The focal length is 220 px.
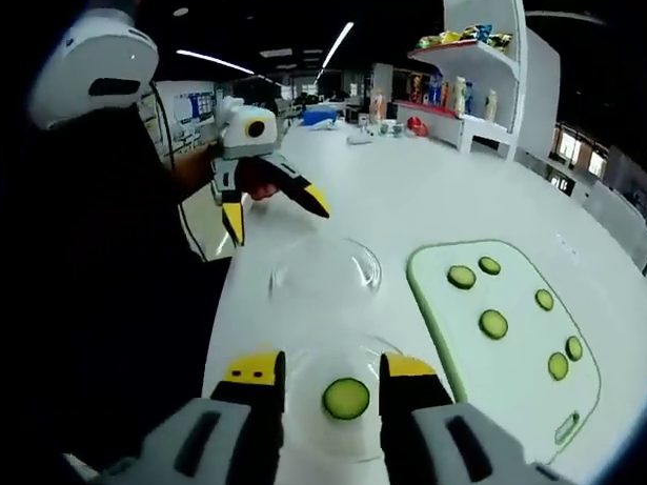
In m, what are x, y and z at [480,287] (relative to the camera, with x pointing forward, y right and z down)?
(0.192, 0.168, 0.048)

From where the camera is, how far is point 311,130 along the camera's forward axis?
99.1 cm

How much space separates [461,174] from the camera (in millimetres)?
499

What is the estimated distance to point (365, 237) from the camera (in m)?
0.282

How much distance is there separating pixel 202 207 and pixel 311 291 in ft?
7.721

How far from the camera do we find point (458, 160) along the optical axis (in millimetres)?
612

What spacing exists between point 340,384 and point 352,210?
10.01 inches

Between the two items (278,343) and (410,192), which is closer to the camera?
(278,343)

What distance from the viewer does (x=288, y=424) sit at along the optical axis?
0.114 metres

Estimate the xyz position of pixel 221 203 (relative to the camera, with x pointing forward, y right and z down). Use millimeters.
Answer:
(226, -114, -44)

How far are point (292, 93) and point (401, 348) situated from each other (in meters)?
7.144

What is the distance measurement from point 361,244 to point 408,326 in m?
0.122

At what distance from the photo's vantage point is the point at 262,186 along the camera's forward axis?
0.314 meters

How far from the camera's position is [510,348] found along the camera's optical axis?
130 mm

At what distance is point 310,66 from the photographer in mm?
5012

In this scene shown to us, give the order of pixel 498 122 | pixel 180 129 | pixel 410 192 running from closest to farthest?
pixel 410 192 < pixel 498 122 < pixel 180 129

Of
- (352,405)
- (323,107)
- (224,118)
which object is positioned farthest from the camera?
(323,107)

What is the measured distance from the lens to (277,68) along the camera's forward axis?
4.995 m

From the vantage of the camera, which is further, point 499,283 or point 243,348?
point 499,283

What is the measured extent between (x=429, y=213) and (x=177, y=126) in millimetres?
6825

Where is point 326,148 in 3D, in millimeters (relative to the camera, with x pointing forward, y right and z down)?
(665, 8, -299)

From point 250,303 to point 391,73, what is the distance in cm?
678.2
